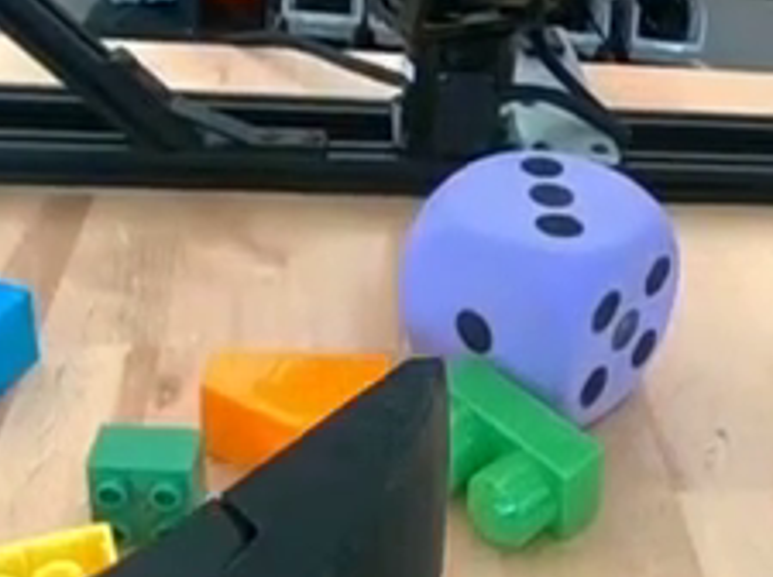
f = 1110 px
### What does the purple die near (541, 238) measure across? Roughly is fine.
Edge to edge, the purple die near (541, 238) spans 103 mm.

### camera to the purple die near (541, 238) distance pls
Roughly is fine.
The distance from the camera to the purple die near (541, 238) comes out to 380 mm.

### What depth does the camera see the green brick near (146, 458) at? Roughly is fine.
The green brick near (146, 458) has a depth from the camera of 333 mm.

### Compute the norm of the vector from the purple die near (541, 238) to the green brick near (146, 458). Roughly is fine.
The estimated distance from the green brick near (146, 458) to the purple die near (541, 238) is 144 mm.

